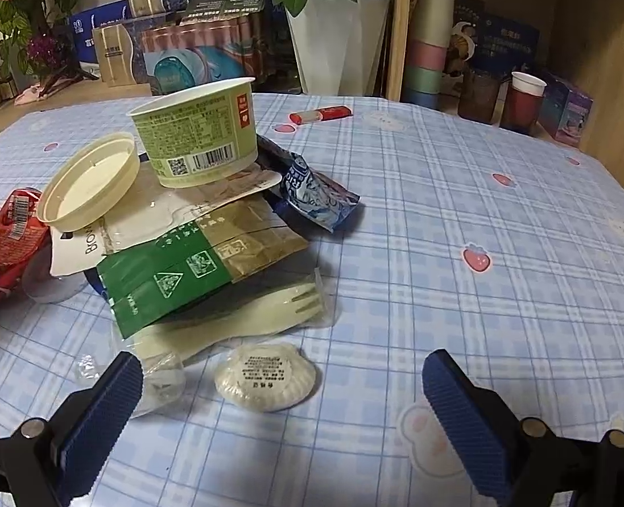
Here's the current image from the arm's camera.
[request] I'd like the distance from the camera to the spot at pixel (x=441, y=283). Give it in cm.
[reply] Maybe 24.1 centimeters.
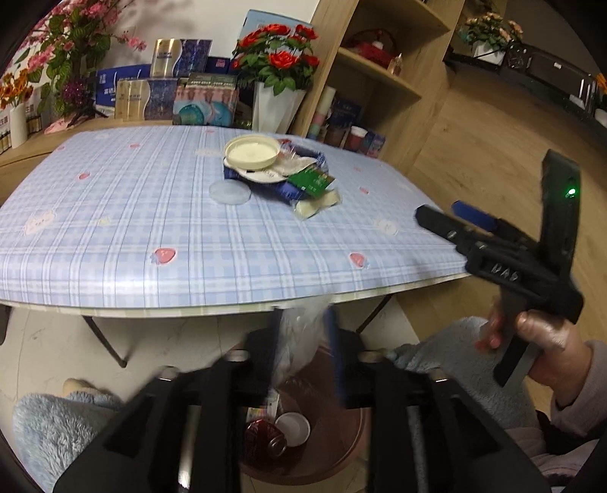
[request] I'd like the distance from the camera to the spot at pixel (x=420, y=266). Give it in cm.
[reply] Maybe 38.4 centimeters.
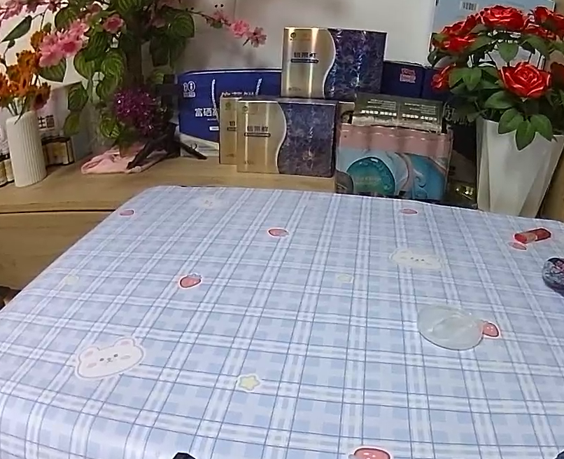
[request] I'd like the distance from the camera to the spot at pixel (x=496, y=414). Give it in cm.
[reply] Maybe 28.6 centimeters.
